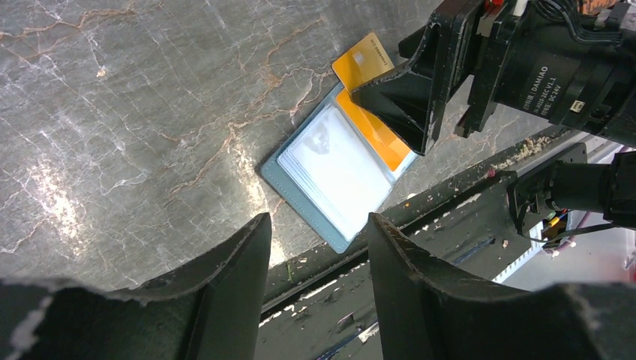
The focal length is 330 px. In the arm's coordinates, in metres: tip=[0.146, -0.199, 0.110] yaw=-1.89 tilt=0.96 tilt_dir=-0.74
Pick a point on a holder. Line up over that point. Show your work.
Holder: at (274, 172)
Spot straight below the gripper: (250, 202)
Offset right in the picture: about 0.016 m
Offset up in the picture: about 0.021 m
Picture right, in the arm's axes = (cos(yaw), sin(yaw)) = (cos(-1.89), sin(-1.89)) = (-0.314, -0.949)
Picture up, in the arm's axes = (-sin(yaw), cos(yaw)) = (0.949, -0.314)
Move = offset right * picture right + offset up * picture up = 0.016 * (-0.314, -0.949) + 0.021 * (0.949, -0.314) = (0.015, -0.022) m
Target = tip + move = (0.146, -0.199) + (0.015, -0.022) = (0.161, -0.221) m
Distance to move = sqrt(0.015^2 + (-0.022)^2) = 0.027 m
Lined up before moving (within 0.02 m)? 0.027 >= 0.02, so no
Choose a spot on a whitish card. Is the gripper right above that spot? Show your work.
Whitish card: at (337, 169)
Spot straight below the gripper: (250, 202)
Offset right in the picture: about 0.070 m
Offset up in the picture: about 0.024 m
Picture right, in the arm's axes = (cos(yaw), sin(yaw)) = (cos(-1.89), sin(-1.89)) = (-0.314, -0.949)
Picture up, in the arm's axes = (-sin(yaw), cos(yaw)) = (0.949, -0.314)
Move = offset right * picture right + offset up * picture up = 0.070 * (-0.314, -0.949) + 0.024 * (0.949, -0.314) = (0.001, -0.074) m
Target = tip + move = (0.146, -0.199) + (0.001, -0.074) = (0.147, -0.273) m
Distance to move = sqrt(0.001^2 + (-0.074)^2) = 0.074 m
Lined up (within 0.02 m)? 0.074 >= 0.02, so no
